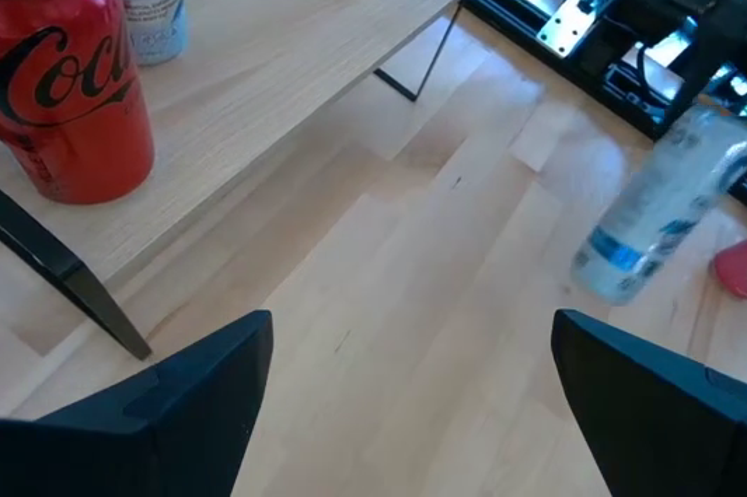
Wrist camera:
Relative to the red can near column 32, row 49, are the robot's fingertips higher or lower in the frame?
Lower

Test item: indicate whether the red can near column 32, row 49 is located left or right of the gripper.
Left

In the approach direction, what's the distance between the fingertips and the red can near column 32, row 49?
6.9 cm

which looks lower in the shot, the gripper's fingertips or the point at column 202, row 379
The point at column 202, row 379

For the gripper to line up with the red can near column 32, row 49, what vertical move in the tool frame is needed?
Up by 6.7 cm

